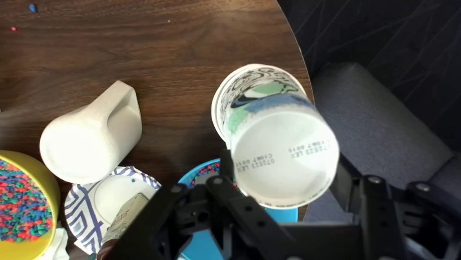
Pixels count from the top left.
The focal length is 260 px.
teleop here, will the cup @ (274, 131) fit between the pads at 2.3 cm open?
No.
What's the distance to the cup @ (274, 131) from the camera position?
About 151 mm.
